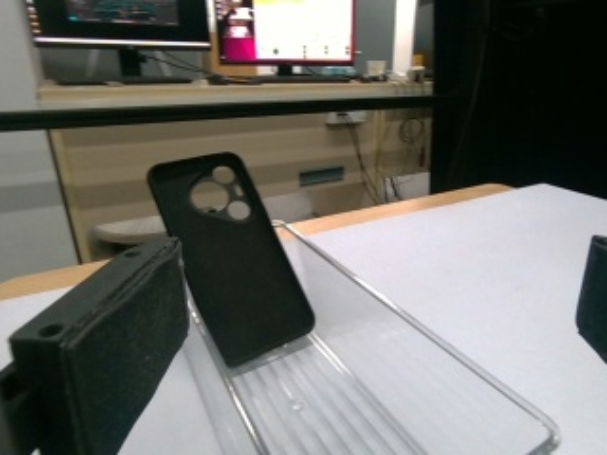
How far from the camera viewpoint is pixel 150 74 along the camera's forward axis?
77.32 inches

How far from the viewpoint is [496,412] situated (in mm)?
166

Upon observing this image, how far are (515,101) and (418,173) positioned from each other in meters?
0.565

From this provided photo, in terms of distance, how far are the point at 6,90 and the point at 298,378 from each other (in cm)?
125.7

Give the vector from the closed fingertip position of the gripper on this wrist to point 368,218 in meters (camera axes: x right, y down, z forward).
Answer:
(0.081, -0.020, 0.507)

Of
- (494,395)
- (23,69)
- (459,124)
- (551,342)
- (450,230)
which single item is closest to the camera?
(494,395)

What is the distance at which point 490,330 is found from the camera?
0.319 m

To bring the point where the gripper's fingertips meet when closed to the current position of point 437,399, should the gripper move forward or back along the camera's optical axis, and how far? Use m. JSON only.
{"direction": "forward", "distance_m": 0.090}

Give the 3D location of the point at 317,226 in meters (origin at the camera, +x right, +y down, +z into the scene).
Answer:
(0.022, -0.001, 0.592)

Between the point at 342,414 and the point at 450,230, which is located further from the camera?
the point at 450,230

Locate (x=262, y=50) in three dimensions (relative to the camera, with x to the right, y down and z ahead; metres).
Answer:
(-0.173, -0.770, 1.800)

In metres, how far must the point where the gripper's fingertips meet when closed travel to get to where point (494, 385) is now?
0.099

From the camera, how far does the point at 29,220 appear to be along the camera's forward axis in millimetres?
1281

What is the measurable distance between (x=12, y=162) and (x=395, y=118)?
1.399m

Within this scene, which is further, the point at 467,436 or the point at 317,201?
the point at 317,201

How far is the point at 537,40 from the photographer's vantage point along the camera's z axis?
1401mm

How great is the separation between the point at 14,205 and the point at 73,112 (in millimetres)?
450

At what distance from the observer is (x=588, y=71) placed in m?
1.241

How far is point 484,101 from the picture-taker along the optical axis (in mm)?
1487

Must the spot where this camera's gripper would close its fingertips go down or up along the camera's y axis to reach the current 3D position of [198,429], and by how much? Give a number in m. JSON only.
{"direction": "down", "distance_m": 0.110}

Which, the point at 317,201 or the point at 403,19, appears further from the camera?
the point at 403,19

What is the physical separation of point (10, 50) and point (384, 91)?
1263 millimetres

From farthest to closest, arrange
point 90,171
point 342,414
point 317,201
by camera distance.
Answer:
point 317,201, point 90,171, point 342,414

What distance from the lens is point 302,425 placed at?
9.50 inches

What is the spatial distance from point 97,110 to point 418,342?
1.030 metres

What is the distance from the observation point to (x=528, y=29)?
1426 mm

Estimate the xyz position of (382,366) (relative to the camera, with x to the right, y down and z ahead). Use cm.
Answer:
(4.8, 8.5, 24.7)
